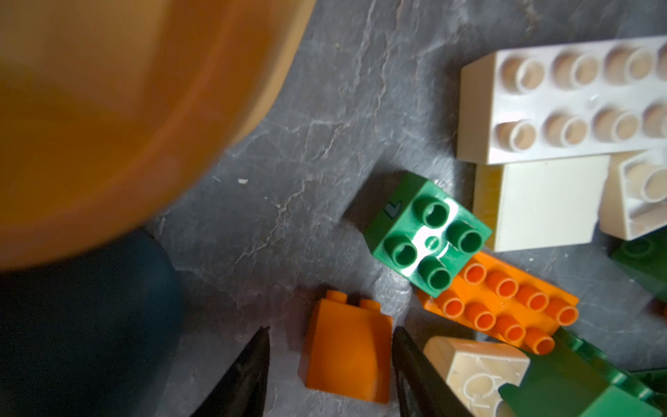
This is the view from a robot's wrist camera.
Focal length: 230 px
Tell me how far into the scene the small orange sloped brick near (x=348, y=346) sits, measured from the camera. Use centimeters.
8.7 cm
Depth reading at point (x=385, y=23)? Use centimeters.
8.2 cm
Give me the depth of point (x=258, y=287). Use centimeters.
10.7 cm
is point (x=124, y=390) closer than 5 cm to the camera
no
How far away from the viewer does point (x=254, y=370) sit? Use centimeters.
7.6 cm
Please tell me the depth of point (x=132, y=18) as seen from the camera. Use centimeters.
7.6 cm
